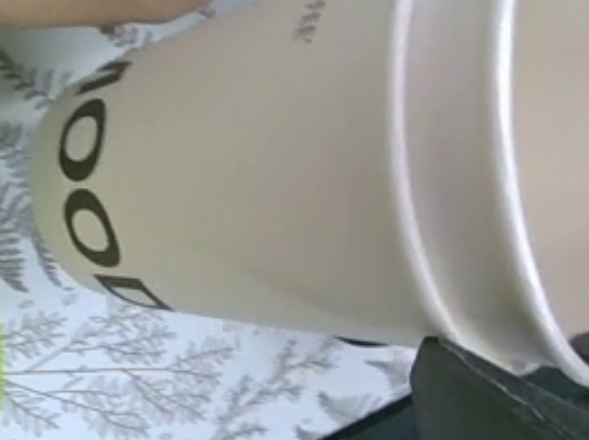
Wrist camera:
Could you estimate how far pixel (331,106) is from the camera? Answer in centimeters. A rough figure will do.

15 cm.

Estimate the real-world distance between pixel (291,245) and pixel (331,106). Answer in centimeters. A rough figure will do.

roughly 3 cm

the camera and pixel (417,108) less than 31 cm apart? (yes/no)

Yes

